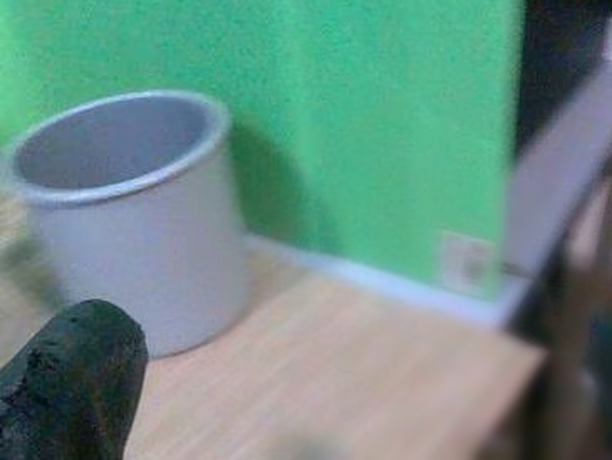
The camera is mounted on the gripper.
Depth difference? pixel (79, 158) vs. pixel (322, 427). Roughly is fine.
6 centimetres
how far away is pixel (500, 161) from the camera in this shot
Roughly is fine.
22 centimetres
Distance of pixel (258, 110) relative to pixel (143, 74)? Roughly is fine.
6 centimetres
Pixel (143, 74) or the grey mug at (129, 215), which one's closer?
The grey mug at (129, 215)
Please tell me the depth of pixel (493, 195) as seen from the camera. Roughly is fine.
23 centimetres
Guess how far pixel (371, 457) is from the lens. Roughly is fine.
21 centimetres
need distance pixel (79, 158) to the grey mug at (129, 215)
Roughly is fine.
7 centimetres
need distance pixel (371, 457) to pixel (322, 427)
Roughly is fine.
2 centimetres
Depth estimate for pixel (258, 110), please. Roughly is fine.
27 centimetres
